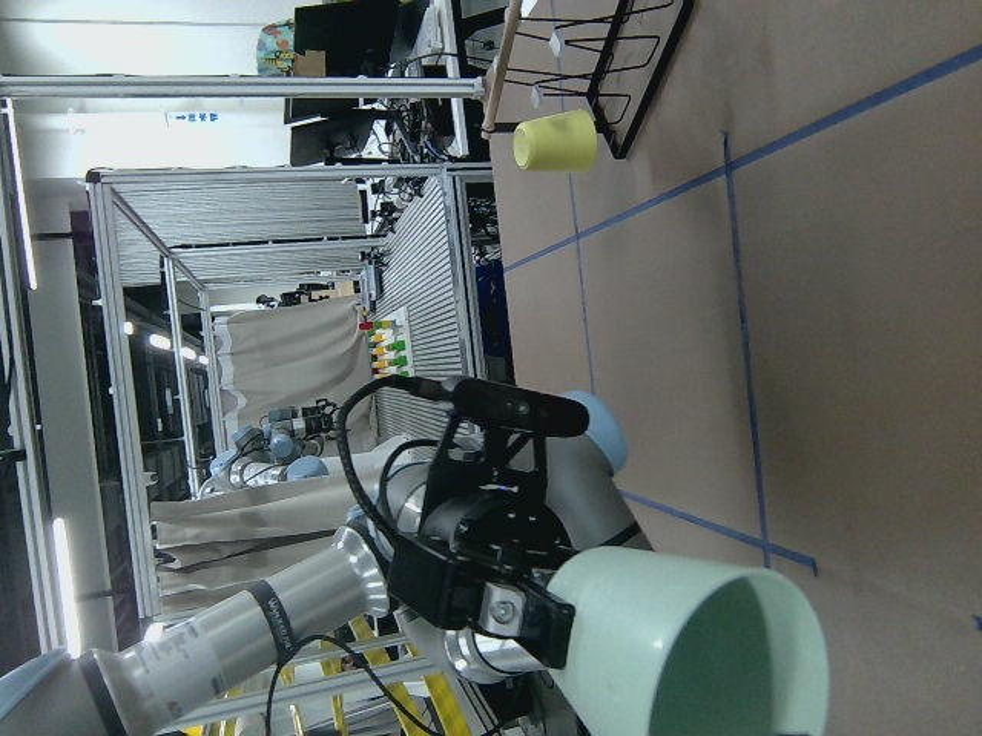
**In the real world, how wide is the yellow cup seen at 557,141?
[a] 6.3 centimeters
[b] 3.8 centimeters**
a

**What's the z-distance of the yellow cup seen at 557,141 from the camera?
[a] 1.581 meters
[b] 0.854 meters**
b

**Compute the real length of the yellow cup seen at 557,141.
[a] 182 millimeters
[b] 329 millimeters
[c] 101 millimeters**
c

